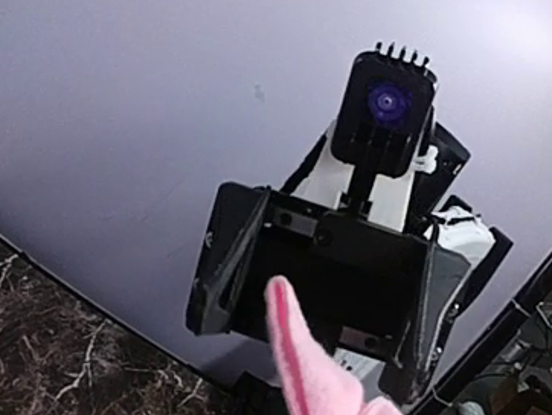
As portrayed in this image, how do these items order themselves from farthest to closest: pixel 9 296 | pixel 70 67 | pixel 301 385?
1. pixel 70 67
2. pixel 9 296
3. pixel 301 385

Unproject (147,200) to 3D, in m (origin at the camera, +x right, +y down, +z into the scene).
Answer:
(-0.194, -0.012, 0.776)

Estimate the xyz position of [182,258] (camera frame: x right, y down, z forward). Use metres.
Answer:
(-0.145, 0.077, 0.796)

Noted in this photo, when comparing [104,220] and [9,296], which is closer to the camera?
[9,296]

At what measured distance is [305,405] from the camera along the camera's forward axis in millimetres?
91

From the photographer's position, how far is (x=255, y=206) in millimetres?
217

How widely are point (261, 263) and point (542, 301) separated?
2.137ft

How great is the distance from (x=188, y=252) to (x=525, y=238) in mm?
515

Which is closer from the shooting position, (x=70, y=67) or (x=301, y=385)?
(x=301, y=385)

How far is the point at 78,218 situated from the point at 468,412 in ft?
9.97

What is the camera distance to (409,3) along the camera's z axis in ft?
2.19

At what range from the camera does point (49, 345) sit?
2.051 feet

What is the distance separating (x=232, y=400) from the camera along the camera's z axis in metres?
0.75

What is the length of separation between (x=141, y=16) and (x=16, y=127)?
10.65 inches

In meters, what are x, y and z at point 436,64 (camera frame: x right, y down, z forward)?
(0.218, -0.200, 0.683)

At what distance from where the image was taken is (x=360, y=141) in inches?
9.06

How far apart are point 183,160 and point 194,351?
1.038ft

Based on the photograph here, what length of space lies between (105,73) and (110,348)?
0.39 meters

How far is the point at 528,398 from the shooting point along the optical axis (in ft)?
10.72

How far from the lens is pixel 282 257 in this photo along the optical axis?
246 mm

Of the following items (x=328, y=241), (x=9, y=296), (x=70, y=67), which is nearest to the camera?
(x=328, y=241)

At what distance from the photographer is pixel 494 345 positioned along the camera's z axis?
762 millimetres

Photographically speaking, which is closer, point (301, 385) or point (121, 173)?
point (301, 385)
